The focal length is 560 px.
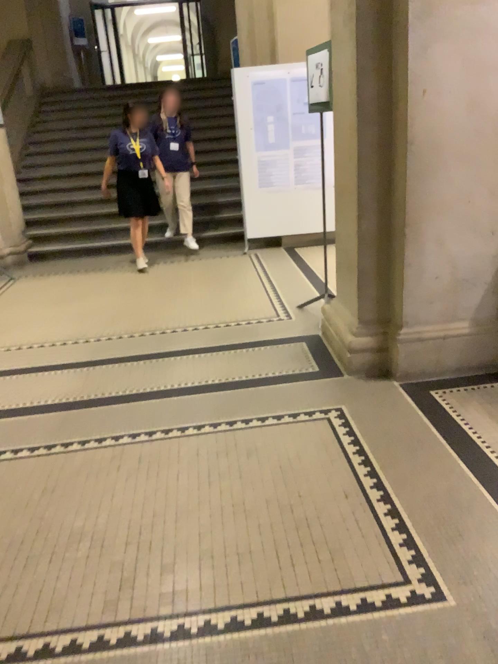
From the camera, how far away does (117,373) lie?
137 inches

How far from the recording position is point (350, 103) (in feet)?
9.90

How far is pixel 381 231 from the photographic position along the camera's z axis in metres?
3.01

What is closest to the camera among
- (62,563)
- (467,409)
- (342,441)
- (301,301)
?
(62,563)

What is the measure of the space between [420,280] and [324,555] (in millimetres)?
1593

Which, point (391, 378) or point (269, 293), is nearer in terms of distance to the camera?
point (391, 378)

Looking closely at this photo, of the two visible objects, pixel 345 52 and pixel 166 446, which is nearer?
pixel 166 446

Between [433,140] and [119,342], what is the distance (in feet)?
8.01

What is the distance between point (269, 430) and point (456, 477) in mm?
873

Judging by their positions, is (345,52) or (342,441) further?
(345,52)

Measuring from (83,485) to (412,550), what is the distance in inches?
53.5

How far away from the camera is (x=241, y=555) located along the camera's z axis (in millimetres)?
1923

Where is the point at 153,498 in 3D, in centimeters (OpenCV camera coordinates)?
(-38, 70, 226)

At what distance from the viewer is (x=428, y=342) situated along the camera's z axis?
305 cm

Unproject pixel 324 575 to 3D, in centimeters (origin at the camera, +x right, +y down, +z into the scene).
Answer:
(25, 81, 181)

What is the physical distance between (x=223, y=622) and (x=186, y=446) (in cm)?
103

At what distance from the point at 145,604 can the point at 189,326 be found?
8.41ft

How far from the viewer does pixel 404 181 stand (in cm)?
275

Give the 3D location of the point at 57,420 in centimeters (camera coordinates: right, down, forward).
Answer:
(-101, 50, 294)

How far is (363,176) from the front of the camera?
9.71 feet

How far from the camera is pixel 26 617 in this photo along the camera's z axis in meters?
1.76

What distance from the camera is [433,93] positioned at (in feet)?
8.61

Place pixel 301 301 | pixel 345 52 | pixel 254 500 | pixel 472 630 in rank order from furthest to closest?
pixel 301 301 > pixel 345 52 > pixel 254 500 > pixel 472 630
